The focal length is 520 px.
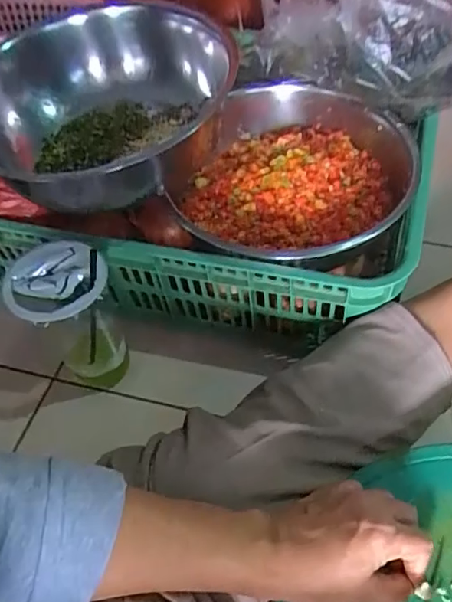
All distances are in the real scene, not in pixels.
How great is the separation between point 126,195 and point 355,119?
276 mm

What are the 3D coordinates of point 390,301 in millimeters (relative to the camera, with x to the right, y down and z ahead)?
(154, 1, 482)

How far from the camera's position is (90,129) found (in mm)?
555

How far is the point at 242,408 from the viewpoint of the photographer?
448 mm

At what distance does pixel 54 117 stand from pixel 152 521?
1.373ft

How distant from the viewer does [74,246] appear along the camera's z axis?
480mm

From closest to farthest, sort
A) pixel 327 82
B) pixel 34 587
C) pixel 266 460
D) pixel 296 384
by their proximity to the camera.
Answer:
pixel 34 587 < pixel 266 460 < pixel 296 384 < pixel 327 82

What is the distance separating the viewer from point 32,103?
1.790ft

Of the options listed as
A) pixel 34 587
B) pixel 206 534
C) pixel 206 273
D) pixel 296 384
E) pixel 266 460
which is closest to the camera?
pixel 34 587

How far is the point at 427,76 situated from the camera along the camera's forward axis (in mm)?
511

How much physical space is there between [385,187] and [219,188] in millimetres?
171

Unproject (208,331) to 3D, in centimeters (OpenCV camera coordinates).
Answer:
(-1.9, 3.5, 58.7)

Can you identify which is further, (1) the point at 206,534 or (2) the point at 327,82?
(2) the point at 327,82

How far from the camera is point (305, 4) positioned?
1.779ft

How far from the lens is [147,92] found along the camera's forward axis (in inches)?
21.82

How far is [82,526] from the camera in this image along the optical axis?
29.3 centimetres

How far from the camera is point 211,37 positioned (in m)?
0.550

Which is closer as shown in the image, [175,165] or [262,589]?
[262,589]

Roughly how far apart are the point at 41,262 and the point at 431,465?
374mm

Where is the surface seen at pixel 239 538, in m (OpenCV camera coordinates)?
(0.008, 0.149, 0.316)

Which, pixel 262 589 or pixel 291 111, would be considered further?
pixel 291 111

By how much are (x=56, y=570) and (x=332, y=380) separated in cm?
26.2

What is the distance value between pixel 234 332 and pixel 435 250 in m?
0.278
